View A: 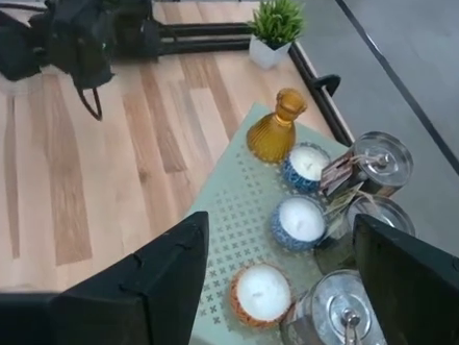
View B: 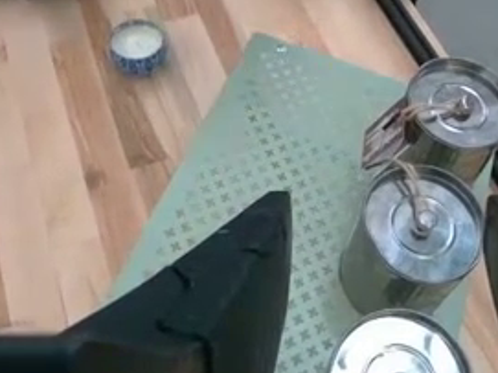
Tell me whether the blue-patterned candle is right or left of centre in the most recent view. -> Left
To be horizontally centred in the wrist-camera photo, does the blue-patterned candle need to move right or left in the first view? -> Left
